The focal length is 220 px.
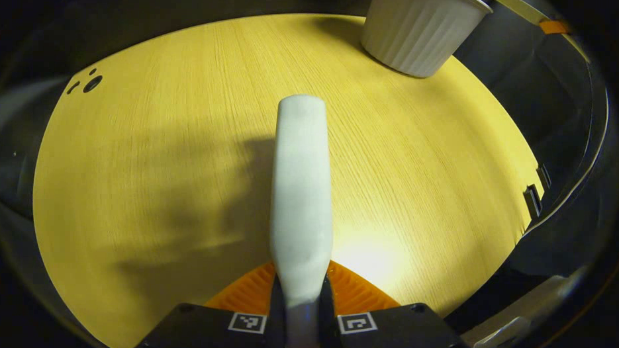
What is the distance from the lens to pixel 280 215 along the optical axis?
0.10 meters

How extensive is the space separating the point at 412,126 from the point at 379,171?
9.4cm

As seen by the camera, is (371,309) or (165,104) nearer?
(371,309)

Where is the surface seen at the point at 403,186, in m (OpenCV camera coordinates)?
(0.096, 0.015, 0.201)

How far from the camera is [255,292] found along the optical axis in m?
0.09

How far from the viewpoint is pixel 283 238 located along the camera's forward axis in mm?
101

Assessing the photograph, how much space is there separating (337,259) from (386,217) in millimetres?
63

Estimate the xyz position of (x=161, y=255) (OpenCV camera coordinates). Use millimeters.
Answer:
(-125, 82, 136)

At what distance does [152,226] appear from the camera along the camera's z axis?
143 millimetres

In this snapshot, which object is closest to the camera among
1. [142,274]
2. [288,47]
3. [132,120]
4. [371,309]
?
[371,309]

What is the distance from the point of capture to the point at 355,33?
0.31 m

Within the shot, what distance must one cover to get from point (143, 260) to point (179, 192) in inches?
3.26

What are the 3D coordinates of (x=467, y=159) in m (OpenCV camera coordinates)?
(0.223, -0.021, 0.237)

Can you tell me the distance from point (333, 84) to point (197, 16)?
29.7cm

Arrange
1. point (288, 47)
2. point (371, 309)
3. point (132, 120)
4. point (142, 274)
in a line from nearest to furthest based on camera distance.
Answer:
point (371, 309), point (142, 274), point (132, 120), point (288, 47)

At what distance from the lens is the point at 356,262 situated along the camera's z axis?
16.5 cm

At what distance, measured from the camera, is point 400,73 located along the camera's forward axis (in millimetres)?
278

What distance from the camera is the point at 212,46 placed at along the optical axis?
0.23 m

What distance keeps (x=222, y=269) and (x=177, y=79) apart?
24.9 centimetres

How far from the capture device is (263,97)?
0.21 m

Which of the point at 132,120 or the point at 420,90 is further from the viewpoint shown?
the point at 420,90

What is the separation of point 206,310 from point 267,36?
0.37 m

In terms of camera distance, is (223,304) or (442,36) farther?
(442,36)
